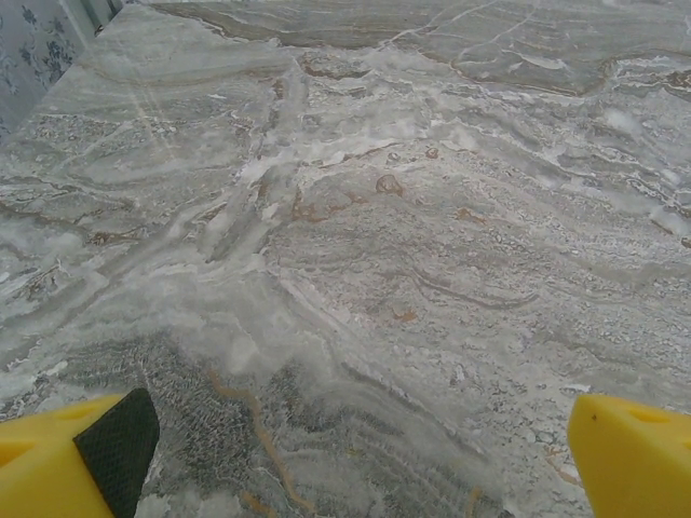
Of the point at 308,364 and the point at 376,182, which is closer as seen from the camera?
the point at 308,364

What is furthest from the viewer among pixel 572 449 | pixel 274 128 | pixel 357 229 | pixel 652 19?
pixel 652 19

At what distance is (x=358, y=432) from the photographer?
0.479ft

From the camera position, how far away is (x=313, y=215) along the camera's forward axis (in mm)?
207

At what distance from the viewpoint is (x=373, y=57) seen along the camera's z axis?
0.294 meters

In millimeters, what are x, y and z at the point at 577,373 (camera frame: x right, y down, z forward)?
(83, 42, 154)

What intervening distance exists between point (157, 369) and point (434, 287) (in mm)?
116

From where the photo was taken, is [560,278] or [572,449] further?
[560,278]

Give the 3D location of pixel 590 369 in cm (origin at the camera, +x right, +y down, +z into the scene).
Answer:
(8.8, 4.0, 15.4)

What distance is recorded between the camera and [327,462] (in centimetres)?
14.1

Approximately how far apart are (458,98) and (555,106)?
0.057 metres

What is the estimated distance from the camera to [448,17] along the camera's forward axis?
0.324m

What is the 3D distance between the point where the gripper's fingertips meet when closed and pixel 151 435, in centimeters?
4.6

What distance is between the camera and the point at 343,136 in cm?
24.3

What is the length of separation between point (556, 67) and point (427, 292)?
199 mm

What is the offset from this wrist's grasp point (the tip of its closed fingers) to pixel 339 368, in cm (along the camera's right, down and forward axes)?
(-0.6, 0.6, 6.7)

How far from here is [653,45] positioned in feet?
0.931

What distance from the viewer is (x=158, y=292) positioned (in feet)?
0.607

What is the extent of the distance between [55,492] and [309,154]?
0.195 meters

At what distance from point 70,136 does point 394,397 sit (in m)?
0.250

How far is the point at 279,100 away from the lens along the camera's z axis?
0.268 metres

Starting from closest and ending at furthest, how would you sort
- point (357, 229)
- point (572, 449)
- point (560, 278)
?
1. point (572, 449)
2. point (560, 278)
3. point (357, 229)

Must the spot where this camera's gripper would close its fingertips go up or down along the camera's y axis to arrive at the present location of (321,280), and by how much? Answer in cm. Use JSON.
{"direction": "up", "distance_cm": 2.6}

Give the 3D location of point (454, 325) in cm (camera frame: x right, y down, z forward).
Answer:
(4.1, 2.6, 16.8)

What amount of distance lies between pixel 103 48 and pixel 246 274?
0.264 meters

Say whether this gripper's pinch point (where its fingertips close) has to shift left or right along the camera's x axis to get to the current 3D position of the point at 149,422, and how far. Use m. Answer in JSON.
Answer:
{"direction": "left", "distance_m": 0.046}

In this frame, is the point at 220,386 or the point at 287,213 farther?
the point at 287,213
